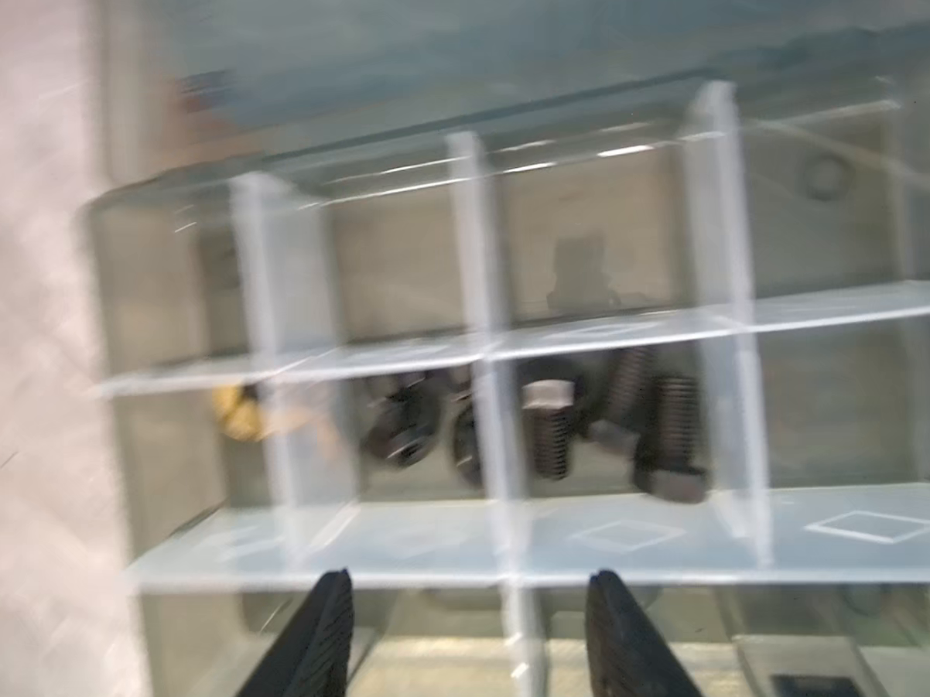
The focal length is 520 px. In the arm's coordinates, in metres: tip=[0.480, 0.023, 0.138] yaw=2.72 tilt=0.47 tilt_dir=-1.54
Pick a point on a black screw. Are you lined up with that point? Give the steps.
Black screw: pixel (667, 475)
Where the gripper would land: (510, 468)
Offset right in the image: about 0.050 m
Offset up in the image: about -0.011 m
Image right, in the arm's axes = (cos(yaw), sin(yaw)) = (cos(2.72), sin(2.72)) = (-0.912, 0.409)
Image up, in the arm's axes = (-sin(yaw), cos(yaw)) = (-0.409, -0.912)
Move = offset right * image right + offset up * image up = 0.050 * (-0.912, 0.409) + (-0.011) * (-0.409, -0.912) = (-0.041, 0.030) m
Target = tip + move = (0.480, 0.023) + (-0.041, 0.030) = (0.439, 0.053) m
Length of the move = sqrt((-0.041)^2 + 0.030^2) = 0.051 m
Lined up (within 0.02 m)? 0.051 >= 0.02, so no
